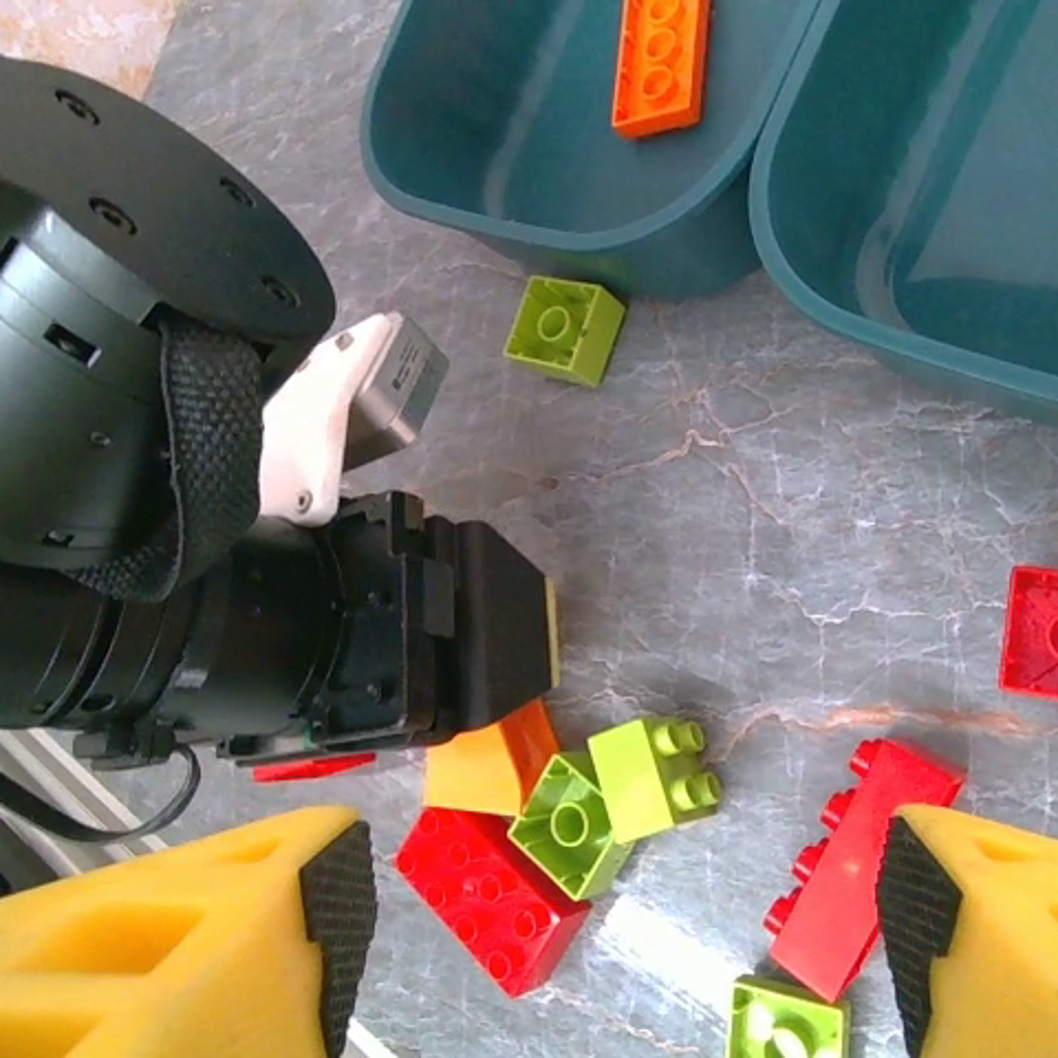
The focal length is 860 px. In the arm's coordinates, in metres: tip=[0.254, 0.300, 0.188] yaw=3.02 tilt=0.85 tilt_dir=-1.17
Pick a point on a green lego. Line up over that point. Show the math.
Green lego: pixel (565, 329)
Going straight down, the gripper lands at: (905, 790)
Gap right in the image ≈ -0.104 m
Gap up in the image ≈ 0.153 m
Image right, in the arm's axes = (cos(yaw), sin(yaw)) = (cos(3.02), sin(3.02)) = (-0.993, 0.121)
Image up, in the arm's axes = (-sin(yaw), cos(yaw)) = (-0.121, -0.993)
Move = gap right · image right + gap up · image up = -0.104 · (-0.993, 0.121) + 0.153 · (-0.121, -0.993) = (0.085, -0.165) m
New position = tip + move = (0.254, 0.300) + (0.085, -0.165) = (0.339, 0.135) m
Length of the move = √(0.085² + (-0.165)²) = 0.186 m
Lined up already (within 0.02 m)? 0.186 ≥ 0.02, so no
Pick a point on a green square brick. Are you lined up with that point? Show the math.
Green square brick: pixel (560, 827)
Going straight down, the gripper lands at: (905, 790)
Gap right in the image ≈ -0.106 m
Gap up in the image ≈ -0.013 m
Image right, in the arm's axes = (cos(yaw), sin(yaw)) = (cos(3.02), sin(3.02)) = (-0.993, 0.121)
Image up, in the arm's axes = (-sin(yaw), cos(yaw)) = (-0.121, -0.993)
Move = gap right · image right + gap up · image up = -0.106 · (-0.993, 0.121) + (-0.013) · (-0.121, -0.993) = (0.107, 0.000) m
New position = tip + move = (0.254, 0.300) + (0.107, 0.000) = (0.361, 0.300) m
Length of the move = √(0.107² + 0.000²) = 0.107 m
Lined up (within 0.02 m)? 0.107 ≥ 0.02, so no
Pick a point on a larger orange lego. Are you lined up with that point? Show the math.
Larger orange lego: pixel (660, 89)
Going straight down, the gripper lands at: (905, 790)
Gap right in the image ≈ -0.069 m
Gap up in the image ≈ 0.244 m
Image right, in the arm's axes = (cos(yaw), sin(yaw)) = (cos(3.02), sin(3.02)) = (-0.993, 0.121)
Image up, in the arm's axes = (-sin(yaw), cos(yaw)) = (-0.121, -0.993)
Move = gap right · image right + gap up · image up = -0.069 · (-0.993, 0.121) + 0.244 · (-0.121, -0.993) = (0.039, -0.251) m
New position = tip + move = (0.254, 0.300) + (0.039, -0.251) = (0.293, 0.049) m
Length of the move = √(0.039² + (-0.251)²) = 0.254 m
Lined up (within 0.02 m)? 0.254 ≥ 0.02, so no
